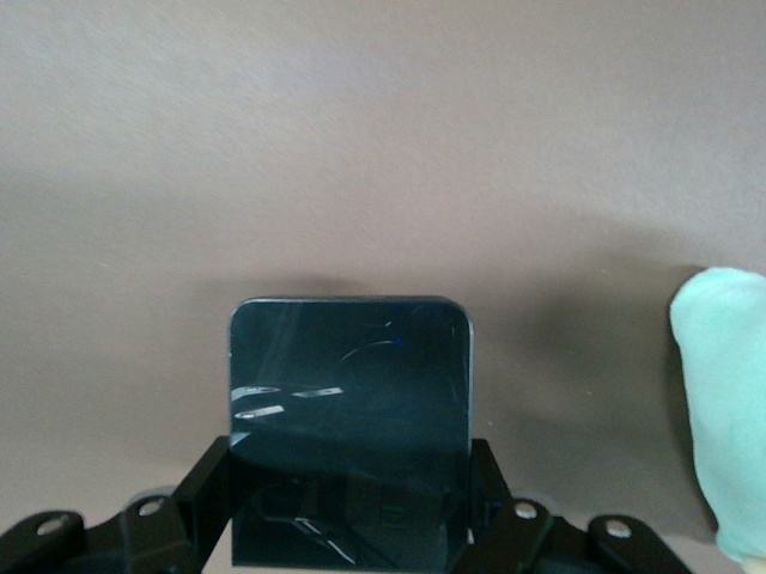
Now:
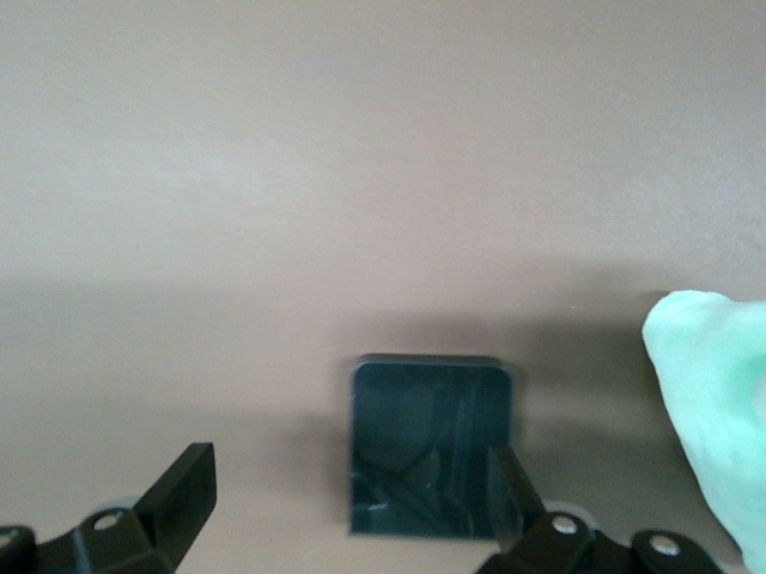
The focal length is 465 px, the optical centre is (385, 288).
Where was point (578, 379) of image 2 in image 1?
[592, 350]
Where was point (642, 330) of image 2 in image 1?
[670, 306]
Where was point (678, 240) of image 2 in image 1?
[724, 213]
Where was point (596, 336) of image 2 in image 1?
[619, 306]
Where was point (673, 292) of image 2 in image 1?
[711, 268]
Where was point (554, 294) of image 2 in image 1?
[584, 255]
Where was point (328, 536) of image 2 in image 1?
hidden
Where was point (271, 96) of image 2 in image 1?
out of view
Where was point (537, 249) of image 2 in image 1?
[575, 201]
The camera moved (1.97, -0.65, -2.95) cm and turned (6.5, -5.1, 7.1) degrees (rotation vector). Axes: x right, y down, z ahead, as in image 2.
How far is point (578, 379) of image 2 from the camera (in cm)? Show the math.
Match in image 1: (592, 350)
Lens distortion: small
Corrected for the turn = (592, 350) rotated by (-6.5, 5.1, -7.1) degrees = (658, 378)
Disparity in x = 658 - 578 = 80 px
Pixels from centre = 658 - 385 = 273 px
Depth = (focal length × move right - pixels from centre × move ahead) / disparity = (465 × 1.97 - 273 × (-2.95)) / 80 = (916.05 - (-805.35)) / 80 = 1721.4 / 80 = 21.5 cm
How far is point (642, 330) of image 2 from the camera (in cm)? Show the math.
Match in image 1: (670, 306)
Lens distortion: small
Corrected for the turn = (670, 306) rotated by (-6.5, 5.1, -7.1) degrees = (736, 321)
Disparity in x = 736 - 642 = 94 px
Pixels from centre = 736 - 385 = 351 px
Depth = (focal length × move right - pixels from centre × move ahead) / disparity = (465 × 1.97 - 351 × (-2.95)) / 94 = (916.05 - (-1035.45)) / 94 = 1951.5 / 94 = 20.8 cm
